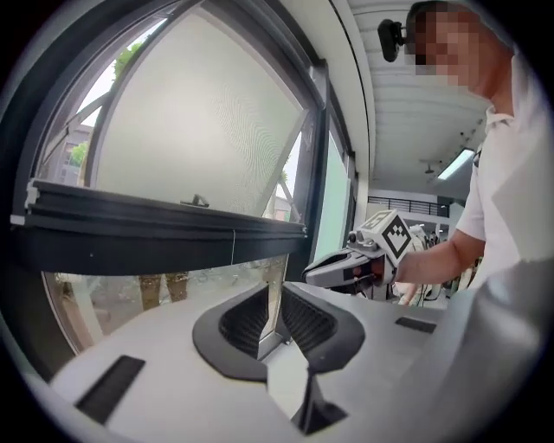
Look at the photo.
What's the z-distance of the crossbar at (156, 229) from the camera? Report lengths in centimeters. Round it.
~16cm
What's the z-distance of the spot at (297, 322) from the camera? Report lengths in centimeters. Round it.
~9cm
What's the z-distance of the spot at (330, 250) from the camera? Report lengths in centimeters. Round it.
~150cm
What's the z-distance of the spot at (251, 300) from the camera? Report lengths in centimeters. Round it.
~9cm
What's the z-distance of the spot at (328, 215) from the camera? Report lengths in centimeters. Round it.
~122cm
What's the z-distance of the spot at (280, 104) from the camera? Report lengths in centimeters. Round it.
~57cm
